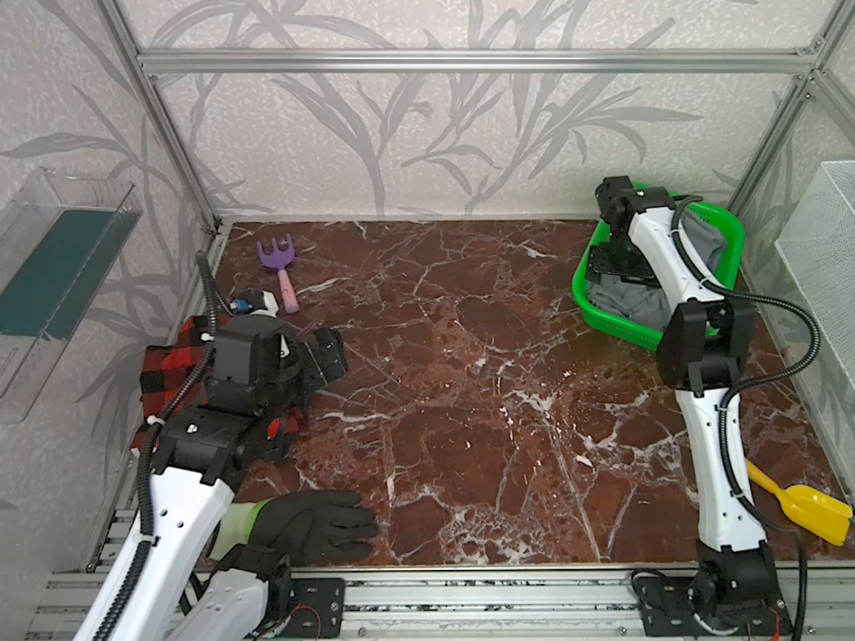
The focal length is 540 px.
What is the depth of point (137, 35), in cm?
93.9
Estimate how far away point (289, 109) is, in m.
1.071
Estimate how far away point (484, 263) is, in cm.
117.2
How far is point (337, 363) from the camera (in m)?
0.687
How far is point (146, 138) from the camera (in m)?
1.045
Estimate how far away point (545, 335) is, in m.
1.055
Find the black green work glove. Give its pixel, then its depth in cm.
(258, 535), 81.6 cm
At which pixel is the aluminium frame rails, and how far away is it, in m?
(426, 608), 0.767 m
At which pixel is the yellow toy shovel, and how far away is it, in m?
(816, 512), 0.835 m
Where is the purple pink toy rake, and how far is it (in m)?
(279, 257), 1.170 m
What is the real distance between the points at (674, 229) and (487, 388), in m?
0.426
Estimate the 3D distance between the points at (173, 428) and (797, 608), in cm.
83.5
